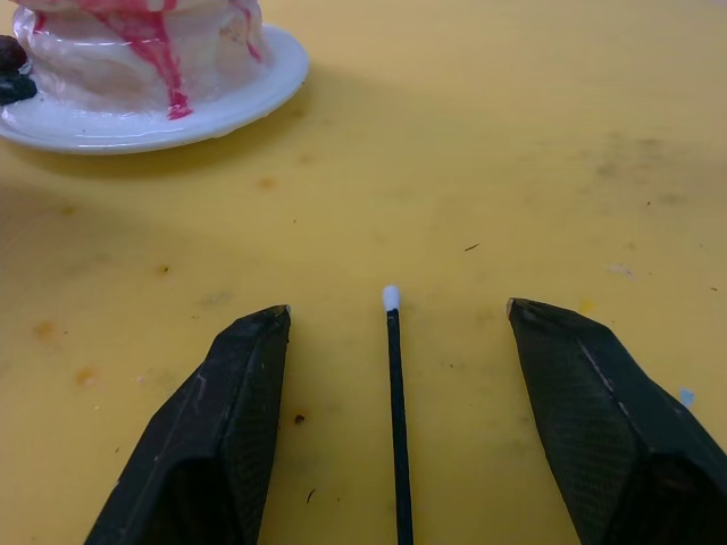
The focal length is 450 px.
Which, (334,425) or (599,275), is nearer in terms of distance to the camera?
(334,425)

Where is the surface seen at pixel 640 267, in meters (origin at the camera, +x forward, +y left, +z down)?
(0.123, -0.076, -0.001)

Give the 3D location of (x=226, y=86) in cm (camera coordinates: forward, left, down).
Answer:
(15.6, 4.8, -6.4)

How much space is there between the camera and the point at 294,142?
0.537ft

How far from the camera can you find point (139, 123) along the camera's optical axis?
14.4 cm

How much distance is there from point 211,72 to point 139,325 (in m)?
0.092

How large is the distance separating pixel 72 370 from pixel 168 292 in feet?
0.089

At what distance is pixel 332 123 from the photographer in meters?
0.174

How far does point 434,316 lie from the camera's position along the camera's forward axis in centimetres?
11.0

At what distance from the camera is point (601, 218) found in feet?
0.448

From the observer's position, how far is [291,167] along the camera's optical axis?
0.153 meters

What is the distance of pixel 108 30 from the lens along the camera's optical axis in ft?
0.435

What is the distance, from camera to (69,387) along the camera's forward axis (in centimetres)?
9.5

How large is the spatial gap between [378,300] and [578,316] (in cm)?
4.6

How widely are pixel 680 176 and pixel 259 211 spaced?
142 millimetres

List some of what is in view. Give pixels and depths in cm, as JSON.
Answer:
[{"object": "dark match", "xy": [394, 399], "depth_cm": 9.4}]

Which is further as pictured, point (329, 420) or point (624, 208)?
point (624, 208)

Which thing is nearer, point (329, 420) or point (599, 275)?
point (329, 420)
